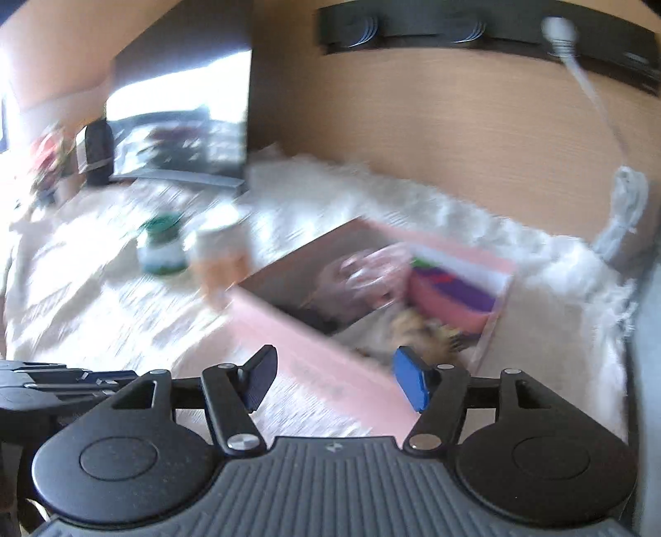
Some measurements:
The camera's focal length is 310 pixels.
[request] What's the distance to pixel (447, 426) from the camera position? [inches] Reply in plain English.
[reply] Seen from the camera, pixel (447, 426) lies at a depth of 2.4 in.
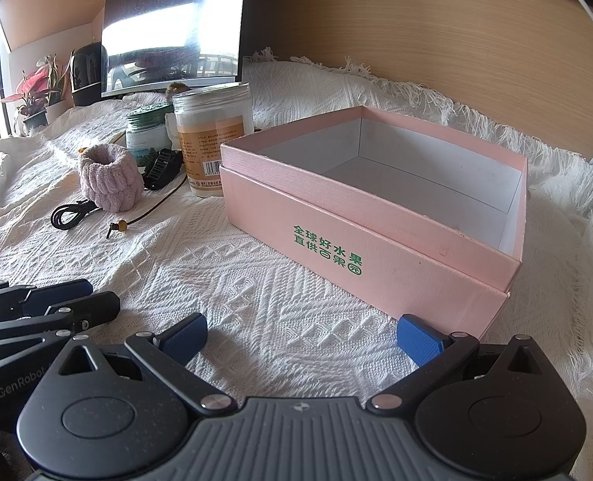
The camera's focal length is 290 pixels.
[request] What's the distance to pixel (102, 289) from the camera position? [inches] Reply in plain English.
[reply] Seen from the camera, pixel (102, 289) lies at a depth of 6.7 in.
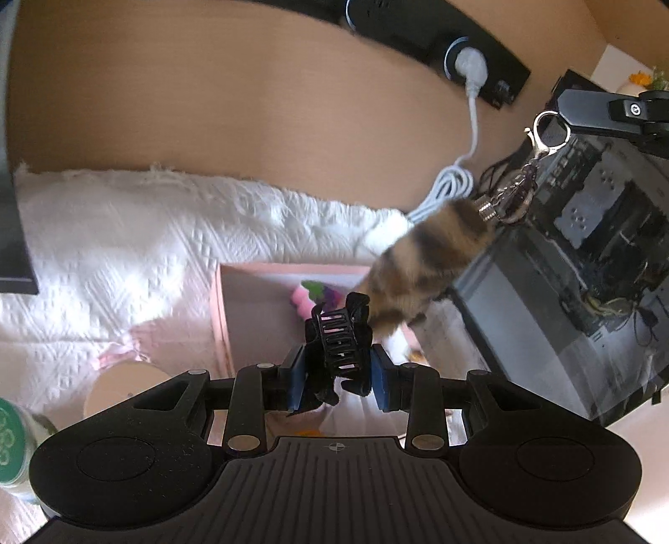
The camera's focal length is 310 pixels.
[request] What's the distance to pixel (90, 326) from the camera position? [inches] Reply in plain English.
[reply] Seen from the camera, pixel (90, 326) lies at a depth of 9.5 in.
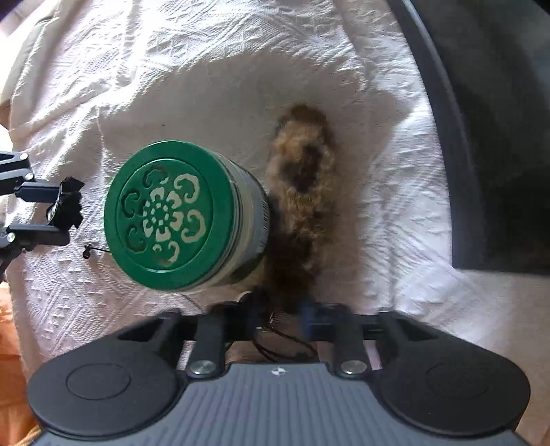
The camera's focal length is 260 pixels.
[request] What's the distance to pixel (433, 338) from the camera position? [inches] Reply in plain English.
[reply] Seen from the camera, pixel (433, 338) lies at a depth of 2.6 in.
